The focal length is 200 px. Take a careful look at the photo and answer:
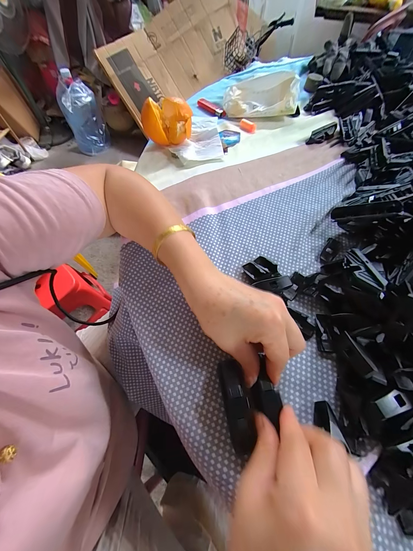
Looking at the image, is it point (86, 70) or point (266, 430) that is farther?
point (86, 70)

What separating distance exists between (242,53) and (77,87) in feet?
4.42

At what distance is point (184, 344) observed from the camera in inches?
8.63

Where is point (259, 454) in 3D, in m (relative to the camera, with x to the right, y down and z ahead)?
(0.039, 0.133, 0.152)

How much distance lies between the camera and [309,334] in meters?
0.22

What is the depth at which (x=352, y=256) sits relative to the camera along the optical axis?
0.24 meters

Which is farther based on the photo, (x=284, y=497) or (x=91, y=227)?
(x=91, y=227)

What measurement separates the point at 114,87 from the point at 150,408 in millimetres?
2407

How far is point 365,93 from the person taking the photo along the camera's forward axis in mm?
429

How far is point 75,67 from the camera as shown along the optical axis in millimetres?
1906

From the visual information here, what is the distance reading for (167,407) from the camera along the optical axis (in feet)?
0.65

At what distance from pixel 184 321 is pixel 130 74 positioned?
7.457ft

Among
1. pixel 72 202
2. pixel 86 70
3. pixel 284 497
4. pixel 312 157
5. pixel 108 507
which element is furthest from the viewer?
pixel 86 70

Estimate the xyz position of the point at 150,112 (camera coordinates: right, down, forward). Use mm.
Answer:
(-94, -274, 344)

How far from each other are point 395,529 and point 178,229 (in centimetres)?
30.4

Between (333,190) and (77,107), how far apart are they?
2.10m

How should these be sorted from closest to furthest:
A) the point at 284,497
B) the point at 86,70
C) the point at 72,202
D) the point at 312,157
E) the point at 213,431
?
the point at 284,497 < the point at 213,431 < the point at 72,202 < the point at 312,157 < the point at 86,70

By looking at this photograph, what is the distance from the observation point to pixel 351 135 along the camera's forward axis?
386 millimetres

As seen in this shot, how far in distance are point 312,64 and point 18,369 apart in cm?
86.6

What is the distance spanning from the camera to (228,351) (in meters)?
0.18

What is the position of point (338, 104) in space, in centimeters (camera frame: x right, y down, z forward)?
(28.7, -37.0, 44.3)

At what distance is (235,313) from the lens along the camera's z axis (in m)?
0.16

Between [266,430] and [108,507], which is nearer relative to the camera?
[266,430]
